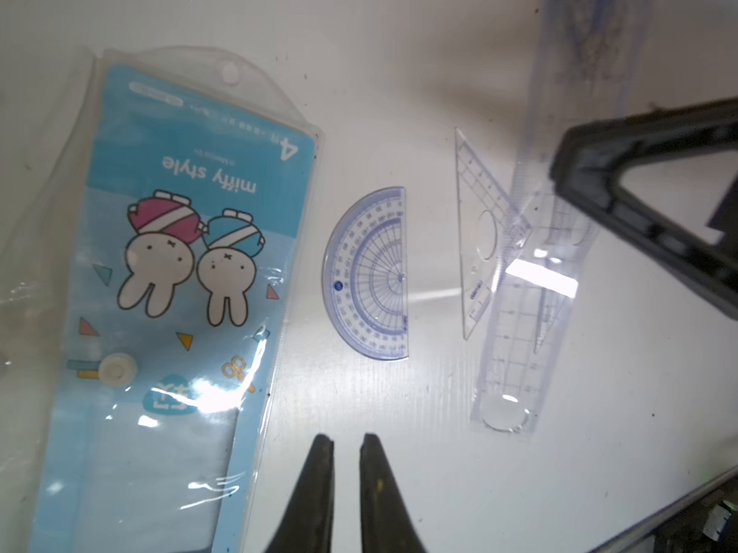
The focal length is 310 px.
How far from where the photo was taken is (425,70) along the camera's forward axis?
16.5cm

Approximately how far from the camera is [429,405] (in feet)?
0.640

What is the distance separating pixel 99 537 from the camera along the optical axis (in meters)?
0.127

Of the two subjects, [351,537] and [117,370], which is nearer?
[117,370]

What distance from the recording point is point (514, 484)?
0.781 feet

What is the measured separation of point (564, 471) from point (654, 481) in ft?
0.478

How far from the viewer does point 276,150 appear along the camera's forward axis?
0.454 ft

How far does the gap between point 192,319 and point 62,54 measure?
0.103 metres

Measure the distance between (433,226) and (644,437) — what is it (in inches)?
11.91

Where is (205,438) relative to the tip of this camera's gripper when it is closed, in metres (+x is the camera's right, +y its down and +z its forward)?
(-0.071, 0.021, 0.046)

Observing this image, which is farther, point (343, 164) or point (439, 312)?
point (439, 312)

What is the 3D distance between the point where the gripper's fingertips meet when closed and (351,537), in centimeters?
13.3

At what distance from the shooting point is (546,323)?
229 mm

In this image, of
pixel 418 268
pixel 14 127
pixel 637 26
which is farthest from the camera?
pixel 637 26

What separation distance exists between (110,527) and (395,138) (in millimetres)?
217

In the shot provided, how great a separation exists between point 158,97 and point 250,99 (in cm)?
3.5

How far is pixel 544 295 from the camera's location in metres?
0.225

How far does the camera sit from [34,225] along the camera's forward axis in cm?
10.6

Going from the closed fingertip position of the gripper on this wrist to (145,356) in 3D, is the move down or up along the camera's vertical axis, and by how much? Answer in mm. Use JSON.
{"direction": "up", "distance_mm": 18}

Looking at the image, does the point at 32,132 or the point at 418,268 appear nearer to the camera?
the point at 32,132

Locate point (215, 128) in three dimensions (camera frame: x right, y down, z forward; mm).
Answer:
(-66, -59, 127)

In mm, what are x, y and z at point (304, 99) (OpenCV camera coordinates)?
(-31, -77, 141)

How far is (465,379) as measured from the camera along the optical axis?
0.204 m

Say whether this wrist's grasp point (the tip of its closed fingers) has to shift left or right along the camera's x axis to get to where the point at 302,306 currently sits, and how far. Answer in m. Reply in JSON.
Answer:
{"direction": "left", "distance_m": 0.027}

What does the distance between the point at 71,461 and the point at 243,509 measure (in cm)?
7.9

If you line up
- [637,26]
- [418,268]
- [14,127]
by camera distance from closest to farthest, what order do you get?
[14,127] < [418,268] < [637,26]

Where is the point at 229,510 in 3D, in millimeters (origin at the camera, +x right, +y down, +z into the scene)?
(-70, 110, 150)
